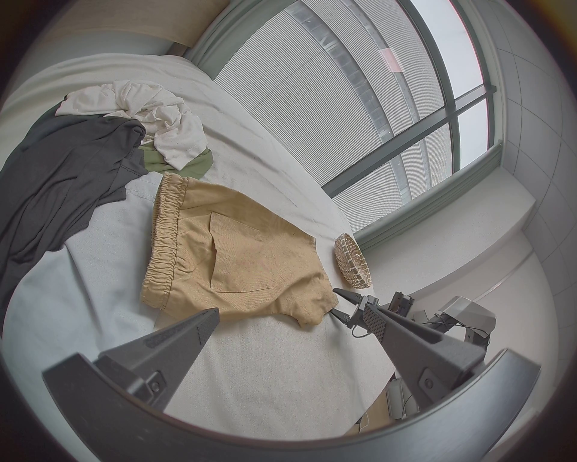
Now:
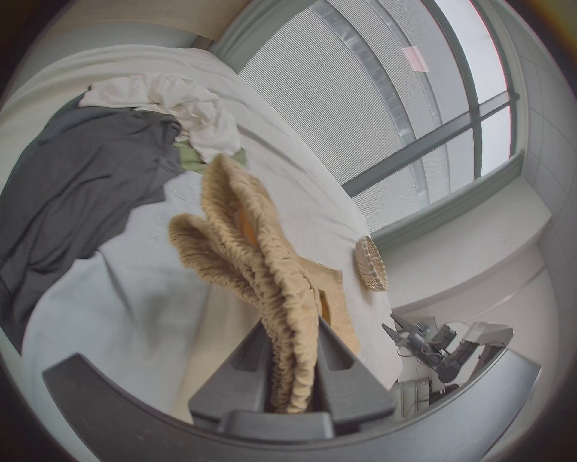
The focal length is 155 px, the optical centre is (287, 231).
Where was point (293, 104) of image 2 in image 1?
[269, 108]
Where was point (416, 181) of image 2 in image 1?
[397, 180]
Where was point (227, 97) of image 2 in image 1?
[200, 101]
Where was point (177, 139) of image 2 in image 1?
[142, 142]
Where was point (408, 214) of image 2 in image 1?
[390, 211]
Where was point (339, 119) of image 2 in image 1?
[315, 121]
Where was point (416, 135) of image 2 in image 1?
[395, 134]
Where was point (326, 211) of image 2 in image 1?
[302, 211]
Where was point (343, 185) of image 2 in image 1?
[323, 186]
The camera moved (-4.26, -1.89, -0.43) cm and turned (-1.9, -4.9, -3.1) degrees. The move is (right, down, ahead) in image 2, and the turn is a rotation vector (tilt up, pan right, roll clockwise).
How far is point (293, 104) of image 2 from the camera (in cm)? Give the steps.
Same point in image 1: (269, 108)
Lens distortion: too large to triangulate
Depth by eye ≈ 90.4 cm
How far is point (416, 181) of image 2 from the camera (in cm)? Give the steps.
Same point in image 1: (397, 180)
Lens distortion: too large to triangulate
Depth by eye ≈ 121.6 cm
